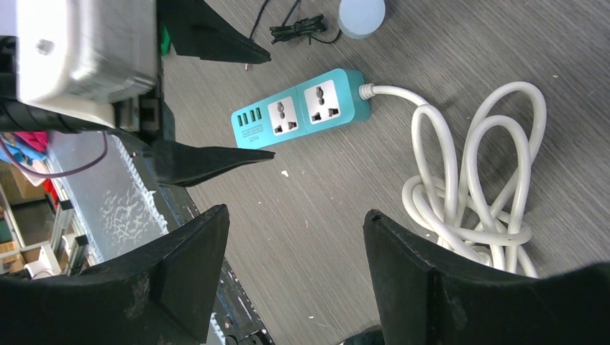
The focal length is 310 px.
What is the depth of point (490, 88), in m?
0.232
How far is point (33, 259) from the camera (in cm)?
305.3
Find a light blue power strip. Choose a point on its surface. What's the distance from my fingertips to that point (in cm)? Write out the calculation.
Where the fingertips would meet: pixel (295, 214), depth ≈ 14.9 cm
Light blue power strip: pixel (321, 104), depth ≈ 28.9 cm
Ahead = object depth - fingertip depth = 28.9 - 14.9 = 14.0 cm
Right of the fingertips ≈ 2.1 cm
Down from the fingertips ≈ -8.5 cm
Distance = √(ahead² + right² + down²) = √(14.0² + 2.1² + (-8.5)²) = 16.5 cm
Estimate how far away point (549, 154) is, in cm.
21.8
